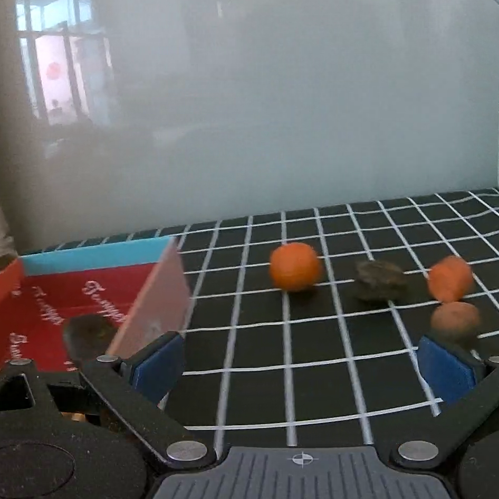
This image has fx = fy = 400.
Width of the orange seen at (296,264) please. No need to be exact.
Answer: Around 4 cm, I'd say.
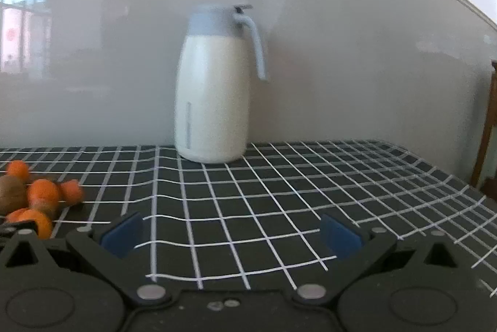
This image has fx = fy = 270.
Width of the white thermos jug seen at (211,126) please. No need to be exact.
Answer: Around 12 cm, I'd say.
